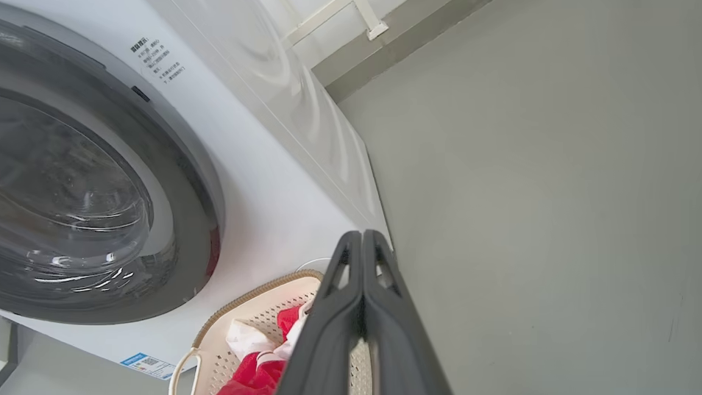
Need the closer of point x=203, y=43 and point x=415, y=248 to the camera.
point x=203, y=43

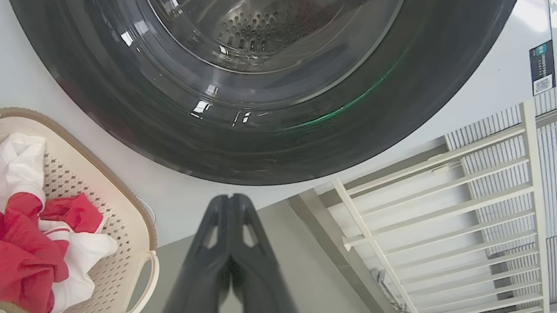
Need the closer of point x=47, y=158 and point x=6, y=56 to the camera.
point x=6, y=56

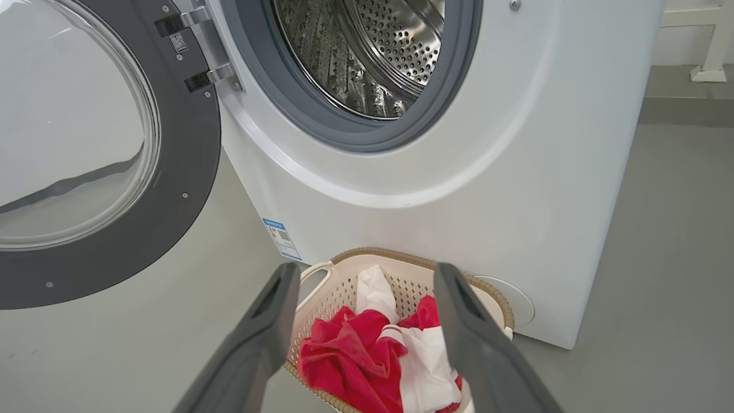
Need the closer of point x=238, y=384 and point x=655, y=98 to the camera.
point x=238, y=384

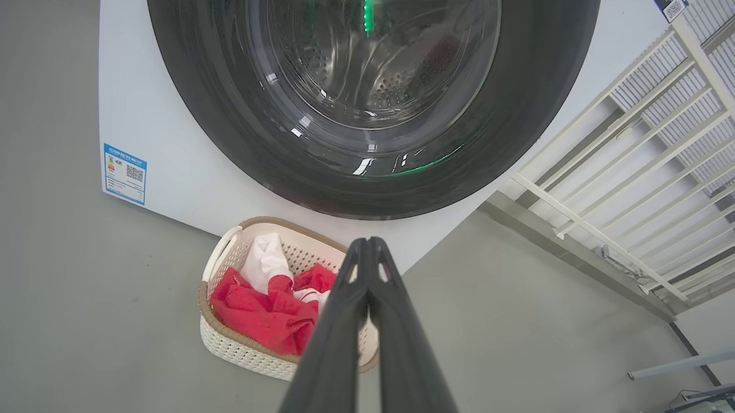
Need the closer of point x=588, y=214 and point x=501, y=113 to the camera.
point x=501, y=113

